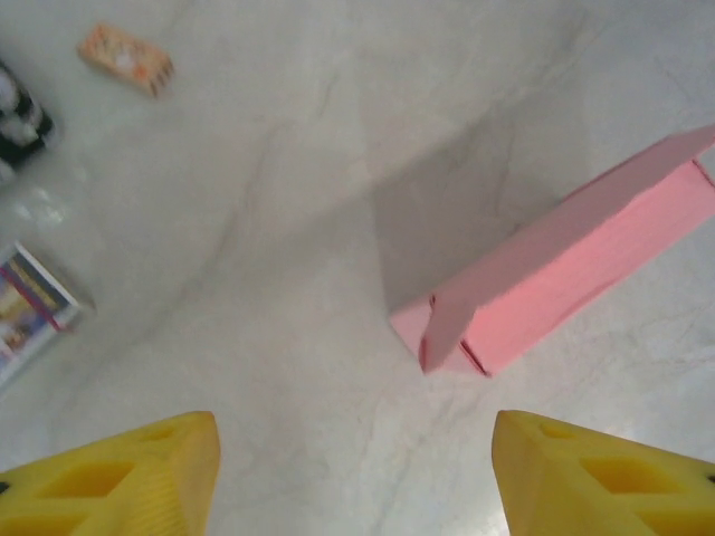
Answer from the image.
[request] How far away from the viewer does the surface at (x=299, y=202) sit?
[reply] Roughly 0.306 m.
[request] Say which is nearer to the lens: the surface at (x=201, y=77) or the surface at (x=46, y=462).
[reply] The surface at (x=46, y=462).
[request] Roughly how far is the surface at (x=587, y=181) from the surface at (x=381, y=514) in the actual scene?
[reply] Roughly 0.270 m.
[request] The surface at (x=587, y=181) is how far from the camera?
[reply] Roughly 0.321 m.
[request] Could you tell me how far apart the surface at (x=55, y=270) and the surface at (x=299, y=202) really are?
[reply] Roughly 0.167 m.
